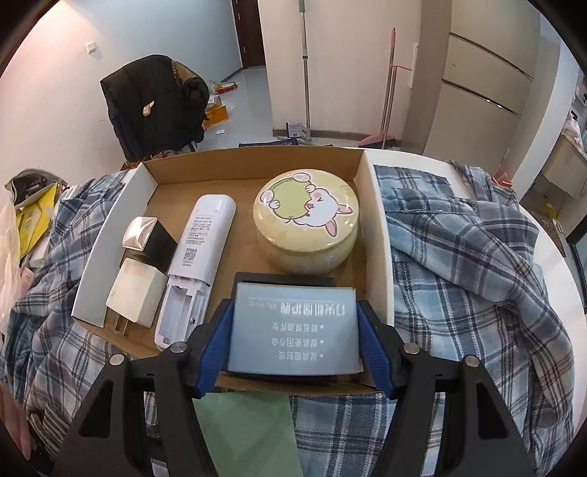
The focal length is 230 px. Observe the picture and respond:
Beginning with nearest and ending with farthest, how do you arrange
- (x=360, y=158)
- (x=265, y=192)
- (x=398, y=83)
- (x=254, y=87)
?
(x=265, y=192) < (x=360, y=158) < (x=398, y=83) < (x=254, y=87)

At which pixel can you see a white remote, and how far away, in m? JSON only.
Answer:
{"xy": [198, 264], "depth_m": 0.160}

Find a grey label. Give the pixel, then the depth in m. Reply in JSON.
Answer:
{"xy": [294, 330], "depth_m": 0.103}

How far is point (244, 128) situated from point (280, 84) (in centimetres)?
59.8

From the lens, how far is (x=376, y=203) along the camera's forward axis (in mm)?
147

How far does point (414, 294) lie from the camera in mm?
158

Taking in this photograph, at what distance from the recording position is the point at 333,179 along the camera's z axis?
0.495 ft

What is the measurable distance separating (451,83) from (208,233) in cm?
113.8

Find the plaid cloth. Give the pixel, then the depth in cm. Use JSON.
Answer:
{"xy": [477, 264], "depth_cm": 13.8}

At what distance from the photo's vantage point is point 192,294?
0.15 meters

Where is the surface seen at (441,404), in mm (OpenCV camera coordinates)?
(105, 112, 101)

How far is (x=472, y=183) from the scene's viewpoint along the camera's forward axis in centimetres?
21.0

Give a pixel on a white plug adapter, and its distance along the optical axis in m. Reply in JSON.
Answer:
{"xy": [136, 294], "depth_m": 0.145}

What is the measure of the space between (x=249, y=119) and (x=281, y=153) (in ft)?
6.52

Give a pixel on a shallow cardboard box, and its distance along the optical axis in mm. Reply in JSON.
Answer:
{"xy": [378, 235], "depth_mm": 140}

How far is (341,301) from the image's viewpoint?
4.32 inches

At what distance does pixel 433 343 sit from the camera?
0.418ft

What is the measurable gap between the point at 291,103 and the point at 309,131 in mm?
242

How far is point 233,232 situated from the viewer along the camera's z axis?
18.9cm

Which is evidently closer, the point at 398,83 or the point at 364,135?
the point at 398,83

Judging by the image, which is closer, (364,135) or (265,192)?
(265,192)

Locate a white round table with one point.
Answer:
[561, 279]

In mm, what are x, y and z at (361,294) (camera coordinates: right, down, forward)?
(49, 35, 154)
